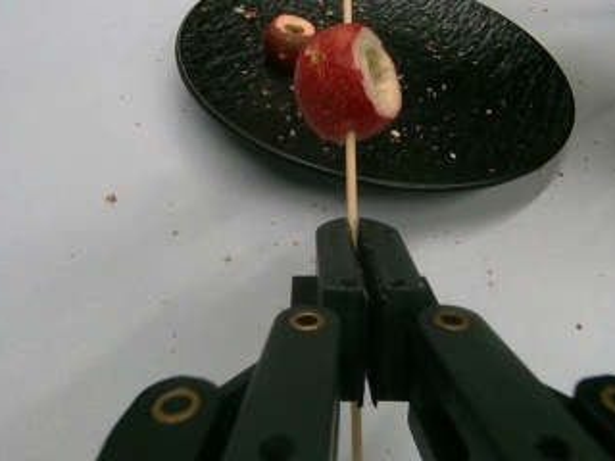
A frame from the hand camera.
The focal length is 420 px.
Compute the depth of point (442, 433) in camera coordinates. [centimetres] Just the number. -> 6.6
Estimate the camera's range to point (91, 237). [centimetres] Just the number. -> 15.8
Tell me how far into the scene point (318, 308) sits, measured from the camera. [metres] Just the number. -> 0.075
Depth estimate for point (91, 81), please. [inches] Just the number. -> 8.5
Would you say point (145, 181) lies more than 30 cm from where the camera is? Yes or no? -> no
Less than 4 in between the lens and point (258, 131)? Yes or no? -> no
